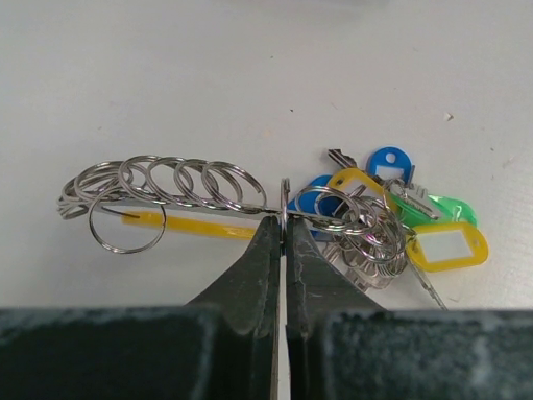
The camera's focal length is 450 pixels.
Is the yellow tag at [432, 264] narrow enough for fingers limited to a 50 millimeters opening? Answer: yep
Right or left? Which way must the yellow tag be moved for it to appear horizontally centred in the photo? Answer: left
